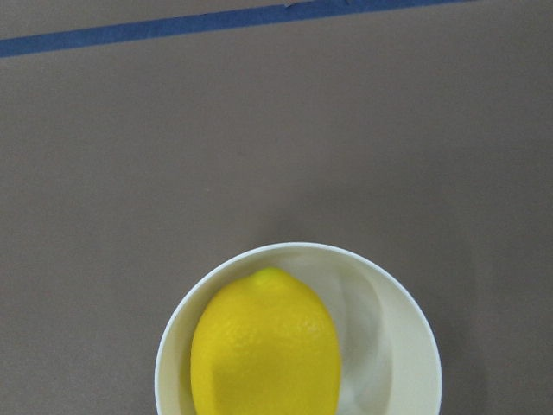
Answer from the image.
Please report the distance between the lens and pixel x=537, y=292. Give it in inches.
8.1 in
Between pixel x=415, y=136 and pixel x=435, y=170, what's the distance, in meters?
0.021 m
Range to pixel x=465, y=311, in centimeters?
20.7 cm
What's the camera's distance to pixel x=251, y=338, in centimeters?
16.7 cm
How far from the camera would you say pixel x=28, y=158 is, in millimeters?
215 mm
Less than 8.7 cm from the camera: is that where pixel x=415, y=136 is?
no
